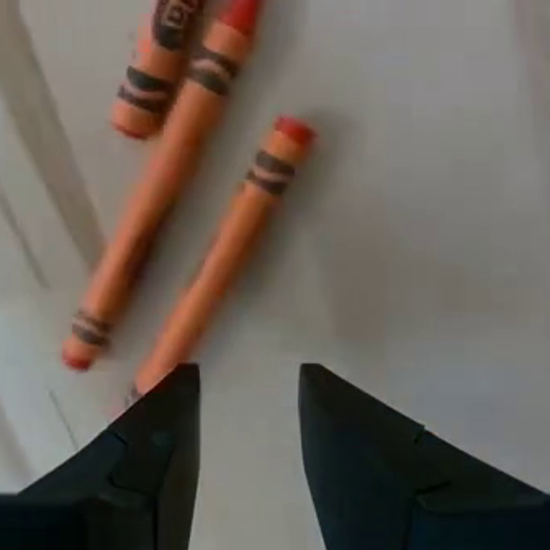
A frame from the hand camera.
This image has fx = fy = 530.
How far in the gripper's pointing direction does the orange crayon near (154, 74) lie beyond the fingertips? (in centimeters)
1.0 centimeters
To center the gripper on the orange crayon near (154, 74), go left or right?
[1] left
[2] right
1
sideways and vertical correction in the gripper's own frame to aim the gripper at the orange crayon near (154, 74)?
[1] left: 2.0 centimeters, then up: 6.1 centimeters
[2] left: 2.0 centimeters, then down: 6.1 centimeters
1
